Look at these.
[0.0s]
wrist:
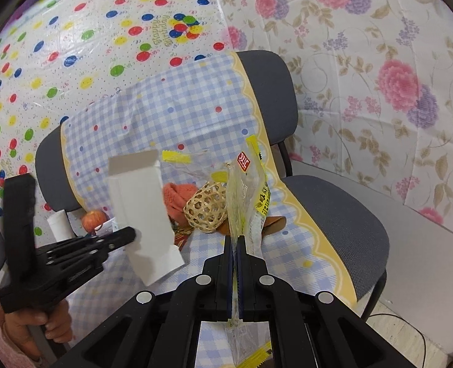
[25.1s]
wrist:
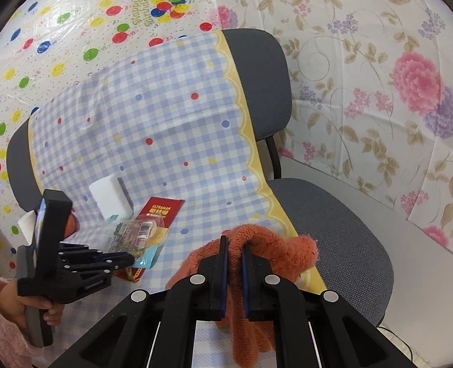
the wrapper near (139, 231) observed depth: 29 cm
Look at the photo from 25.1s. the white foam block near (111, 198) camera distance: 35 cm
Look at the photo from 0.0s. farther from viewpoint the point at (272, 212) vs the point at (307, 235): the point at (272, 212)
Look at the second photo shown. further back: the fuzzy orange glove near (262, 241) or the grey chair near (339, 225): the grey chair
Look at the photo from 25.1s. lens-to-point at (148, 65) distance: 32 cm
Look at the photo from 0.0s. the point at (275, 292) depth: 6 cm
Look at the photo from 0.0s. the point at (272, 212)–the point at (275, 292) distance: 29 cm
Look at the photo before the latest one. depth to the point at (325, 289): 18 cm
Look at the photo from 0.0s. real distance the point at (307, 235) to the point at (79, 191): 59 cm
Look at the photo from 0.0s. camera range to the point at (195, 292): 6 cm
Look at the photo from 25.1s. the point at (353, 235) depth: 21 cm
